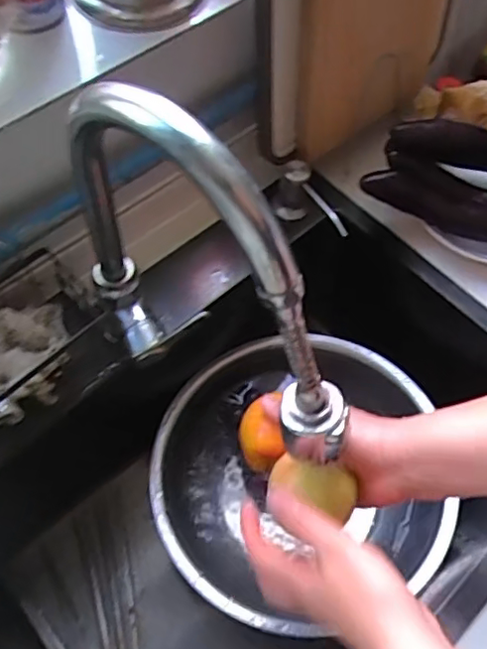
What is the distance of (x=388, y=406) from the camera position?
68.7cm

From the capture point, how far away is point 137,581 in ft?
2.11

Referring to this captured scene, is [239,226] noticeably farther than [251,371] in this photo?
No

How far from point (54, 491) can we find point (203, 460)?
17.4 cm

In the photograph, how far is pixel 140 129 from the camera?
286 millimetres

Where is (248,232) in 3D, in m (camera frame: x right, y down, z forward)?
(0.002, -0.045, 0.286)

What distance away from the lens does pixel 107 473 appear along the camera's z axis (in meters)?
0.69

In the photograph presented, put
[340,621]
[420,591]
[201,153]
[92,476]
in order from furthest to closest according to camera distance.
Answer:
[92,476] → [420,591] → [340,621] → [201,153]

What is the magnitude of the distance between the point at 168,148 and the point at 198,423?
46.2 cm

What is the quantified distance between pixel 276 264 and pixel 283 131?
0.35m

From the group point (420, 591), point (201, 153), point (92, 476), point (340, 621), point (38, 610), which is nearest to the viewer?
point (201, 153)

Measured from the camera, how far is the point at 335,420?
0.39 metres

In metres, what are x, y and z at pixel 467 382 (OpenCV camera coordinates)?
(0.285, 0.074, 0.752)

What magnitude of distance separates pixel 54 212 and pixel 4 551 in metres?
0.38

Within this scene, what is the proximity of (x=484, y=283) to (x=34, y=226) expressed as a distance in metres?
0.45

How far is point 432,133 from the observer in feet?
1.92

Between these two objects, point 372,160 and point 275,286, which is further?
point 372,160

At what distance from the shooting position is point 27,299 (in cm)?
52.3

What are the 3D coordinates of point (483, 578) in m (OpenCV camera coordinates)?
(0.196, 0.207, 0.488)

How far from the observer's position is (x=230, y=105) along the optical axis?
1.793 feet

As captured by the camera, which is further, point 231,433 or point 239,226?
point 231,433

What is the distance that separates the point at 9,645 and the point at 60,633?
0.05m

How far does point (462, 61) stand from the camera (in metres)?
0.92
